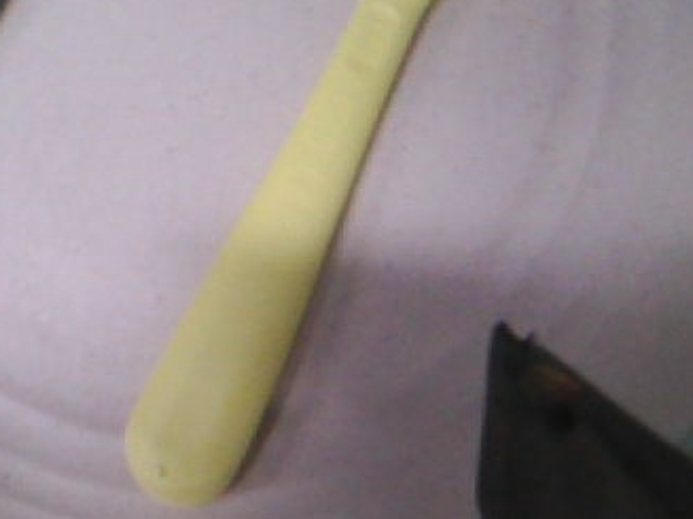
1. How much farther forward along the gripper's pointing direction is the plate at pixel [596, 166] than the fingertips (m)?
Approx. 0.075 metres.
